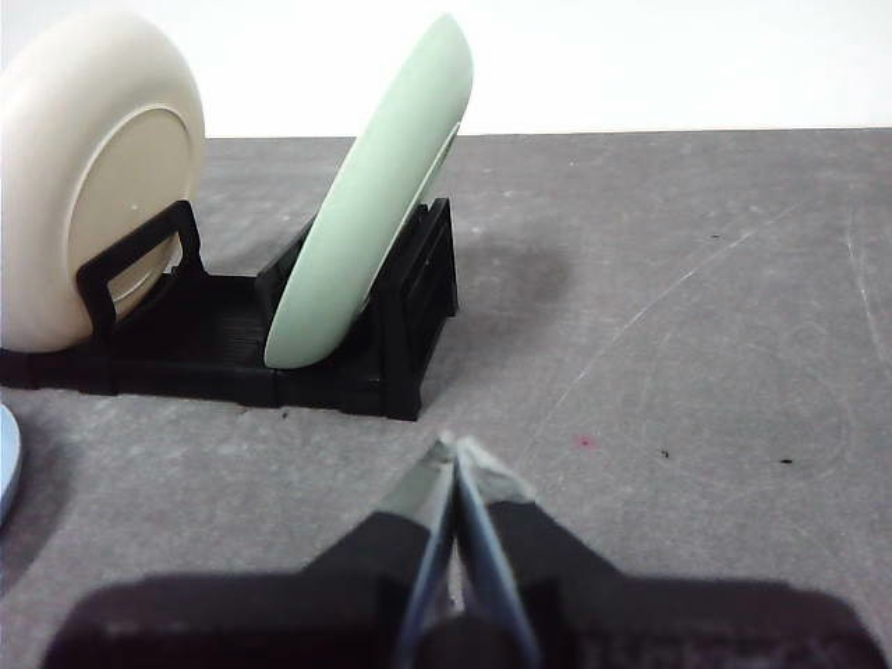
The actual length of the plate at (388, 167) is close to 17 centimeters.
